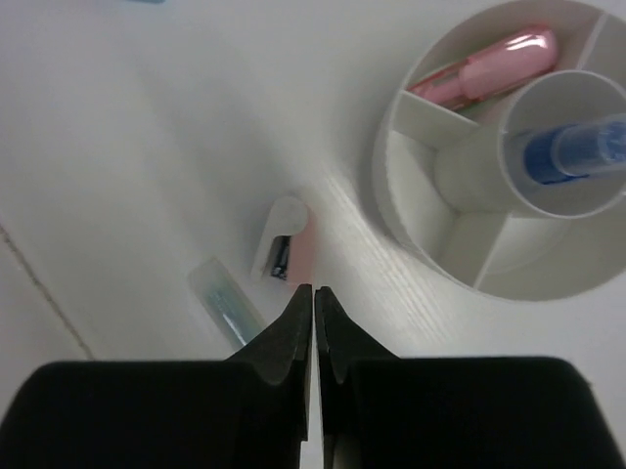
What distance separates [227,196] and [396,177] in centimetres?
12.2

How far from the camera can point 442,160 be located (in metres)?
0.235

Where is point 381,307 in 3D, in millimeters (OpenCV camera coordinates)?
(46, 51, 287)

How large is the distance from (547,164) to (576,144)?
0.65 inches

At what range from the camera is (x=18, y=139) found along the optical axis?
27.8 cm

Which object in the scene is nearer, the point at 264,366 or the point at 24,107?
the point at 264,366

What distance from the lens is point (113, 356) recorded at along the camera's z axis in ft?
0.951

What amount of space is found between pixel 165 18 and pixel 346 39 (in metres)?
0.130

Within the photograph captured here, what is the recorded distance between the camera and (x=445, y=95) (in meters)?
0.217

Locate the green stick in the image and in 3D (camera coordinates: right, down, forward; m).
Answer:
(226,312), at (-0.070, 0.055, 0.287)

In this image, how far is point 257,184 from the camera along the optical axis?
280 millimetres

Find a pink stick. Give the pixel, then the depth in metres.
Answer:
(499,60), 0.205 metres

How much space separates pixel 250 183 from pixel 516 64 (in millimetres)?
181

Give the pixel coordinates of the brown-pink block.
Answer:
[290,243]

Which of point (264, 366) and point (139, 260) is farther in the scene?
point (139, 260)

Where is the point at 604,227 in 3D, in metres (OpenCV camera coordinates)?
(0.163, -0.007, 0.218)

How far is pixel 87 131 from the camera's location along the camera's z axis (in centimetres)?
27.7

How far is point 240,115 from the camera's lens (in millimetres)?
277

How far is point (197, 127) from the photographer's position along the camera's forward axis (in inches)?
10.92

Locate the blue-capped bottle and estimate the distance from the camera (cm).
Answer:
(576, 147), 13.2 cm

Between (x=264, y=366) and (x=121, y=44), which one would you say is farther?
(x=121, y=44)
